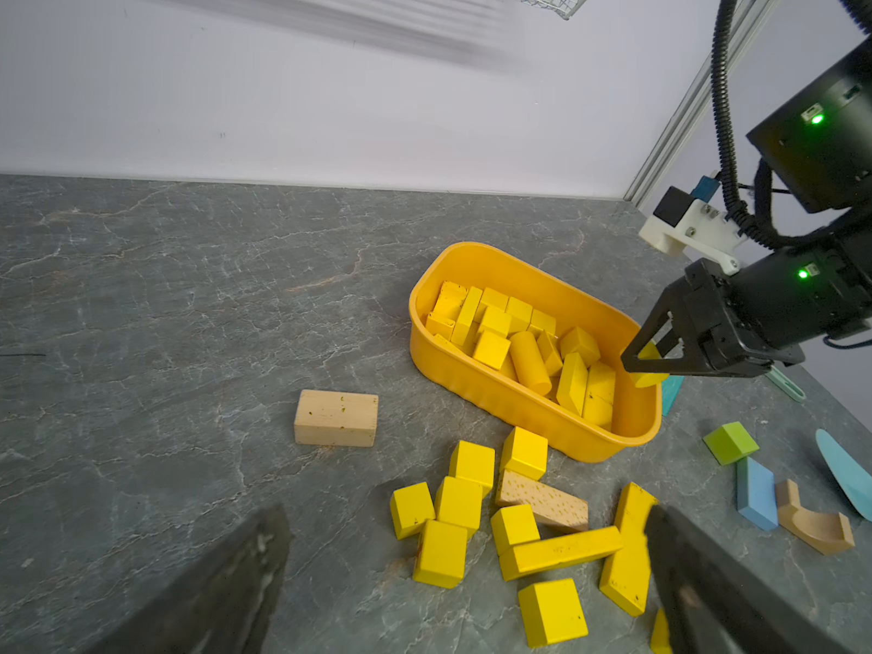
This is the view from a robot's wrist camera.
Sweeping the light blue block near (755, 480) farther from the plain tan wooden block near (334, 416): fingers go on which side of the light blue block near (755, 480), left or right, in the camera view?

left

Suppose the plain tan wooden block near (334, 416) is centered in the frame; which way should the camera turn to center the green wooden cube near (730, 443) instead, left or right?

right

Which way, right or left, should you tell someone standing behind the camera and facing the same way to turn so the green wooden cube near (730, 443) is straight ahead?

right

